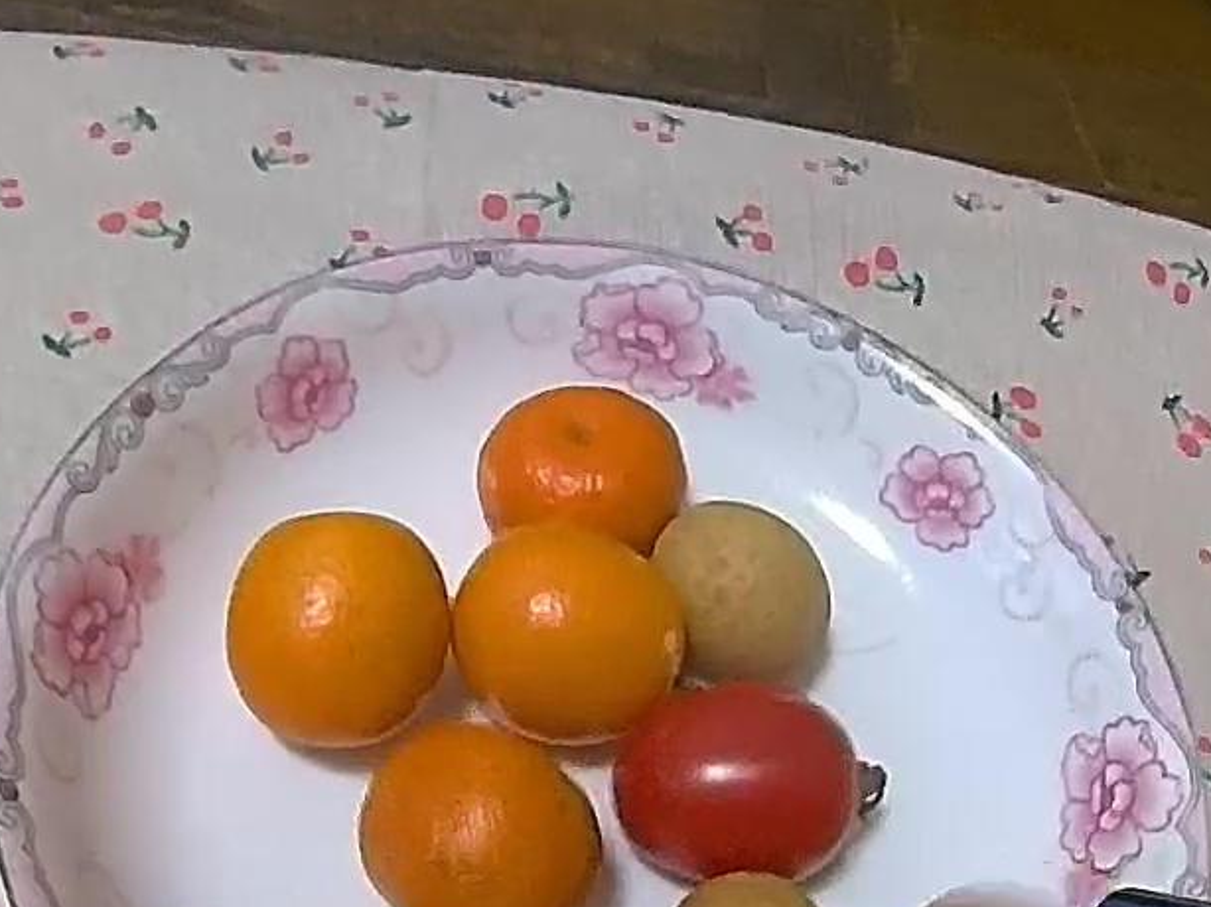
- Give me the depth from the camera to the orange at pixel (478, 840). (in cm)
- Roughly 19.4cm
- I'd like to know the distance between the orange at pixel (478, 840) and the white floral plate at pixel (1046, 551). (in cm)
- Roughly 12.1cm
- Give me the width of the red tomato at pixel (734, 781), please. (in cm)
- Roughly 2.8cm
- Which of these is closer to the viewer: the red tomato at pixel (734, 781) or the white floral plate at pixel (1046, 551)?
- The red tomato
